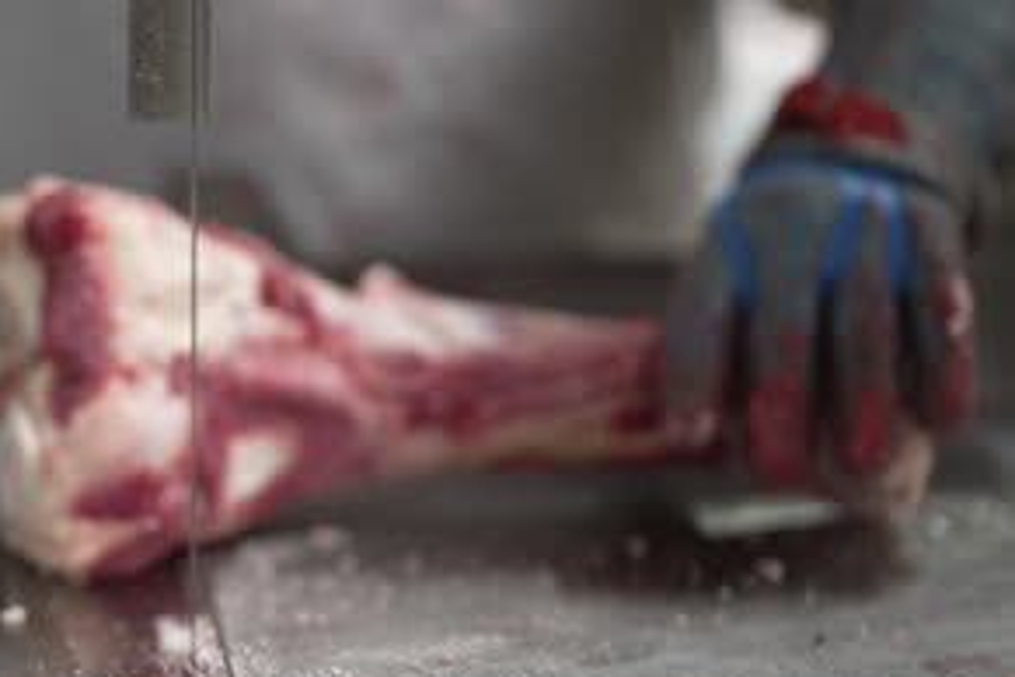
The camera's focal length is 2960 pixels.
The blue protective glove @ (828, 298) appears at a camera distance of 1127 mm.
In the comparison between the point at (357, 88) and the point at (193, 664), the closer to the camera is the point at (193, 664).
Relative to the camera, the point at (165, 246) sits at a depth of 1126 mm.
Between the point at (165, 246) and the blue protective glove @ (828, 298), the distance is 254 mm.
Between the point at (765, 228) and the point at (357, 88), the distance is 327 mm.
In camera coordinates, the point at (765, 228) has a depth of 1140 mm.
